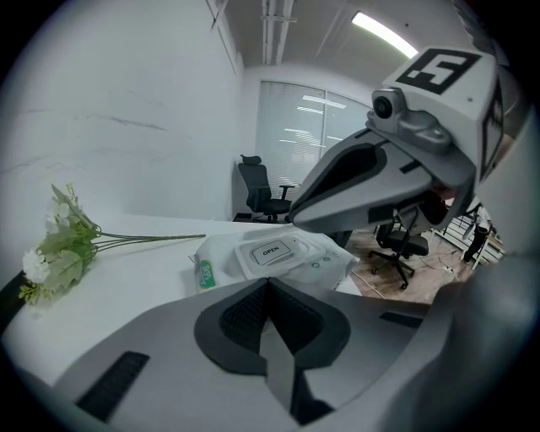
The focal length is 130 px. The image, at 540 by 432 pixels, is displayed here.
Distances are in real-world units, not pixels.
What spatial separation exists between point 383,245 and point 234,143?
2188mm

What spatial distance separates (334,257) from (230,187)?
1638 mm

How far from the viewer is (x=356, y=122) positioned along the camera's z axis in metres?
1.59

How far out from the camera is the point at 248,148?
1.73 metres

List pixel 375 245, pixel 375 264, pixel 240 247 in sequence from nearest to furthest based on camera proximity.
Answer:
pixel 240 247 < pixel 375 264 < pixel 375 245

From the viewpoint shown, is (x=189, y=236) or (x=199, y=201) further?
(x=199, y=201)

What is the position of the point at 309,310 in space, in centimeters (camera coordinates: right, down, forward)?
(2.2, 5.0, 5.7)

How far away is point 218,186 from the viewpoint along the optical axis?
1.17 meters

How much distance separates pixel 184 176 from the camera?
0.62 meters

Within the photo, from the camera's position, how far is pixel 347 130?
164.9 centimetres

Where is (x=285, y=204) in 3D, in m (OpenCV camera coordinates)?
(0.233, -0.164, 1.718)

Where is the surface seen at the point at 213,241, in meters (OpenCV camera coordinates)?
(-0.068, 0.031, 0.149)

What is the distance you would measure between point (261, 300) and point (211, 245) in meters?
0.09

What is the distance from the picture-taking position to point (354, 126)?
161.9cm

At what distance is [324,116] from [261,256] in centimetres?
233.9

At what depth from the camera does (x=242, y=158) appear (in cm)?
160.7

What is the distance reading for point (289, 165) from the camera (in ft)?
6.15

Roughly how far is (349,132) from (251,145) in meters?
1.62

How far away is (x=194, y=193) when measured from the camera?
75.3 cm

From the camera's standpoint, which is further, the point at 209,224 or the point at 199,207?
the point at 199,207

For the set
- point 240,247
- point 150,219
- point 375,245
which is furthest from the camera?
point 375,245

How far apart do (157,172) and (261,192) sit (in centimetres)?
114.0

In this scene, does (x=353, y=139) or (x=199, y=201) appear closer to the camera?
(x=353, y=139)
